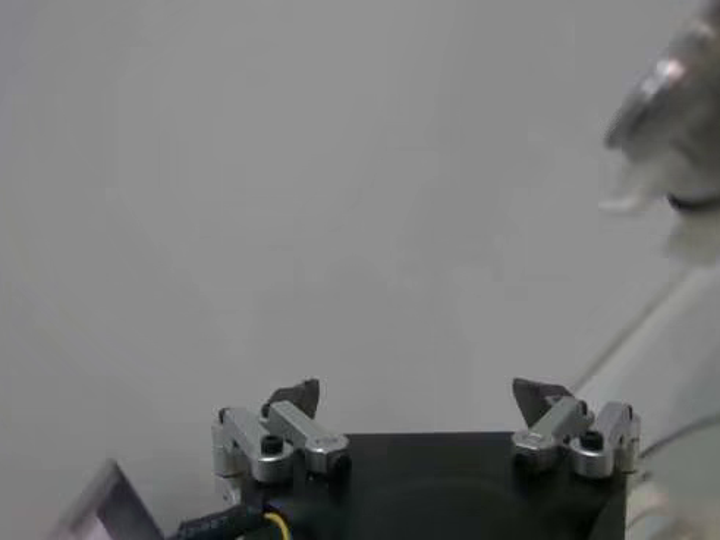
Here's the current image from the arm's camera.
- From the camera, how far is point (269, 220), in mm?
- Approximately 725 mm.
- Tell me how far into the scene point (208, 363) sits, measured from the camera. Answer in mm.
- Roughly 775 mm.
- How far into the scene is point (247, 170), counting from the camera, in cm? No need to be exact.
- About 72 cm from the camera.
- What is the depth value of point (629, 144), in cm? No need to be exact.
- That's 31 cm.
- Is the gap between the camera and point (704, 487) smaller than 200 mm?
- Nope.
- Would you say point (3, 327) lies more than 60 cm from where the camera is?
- Yep.
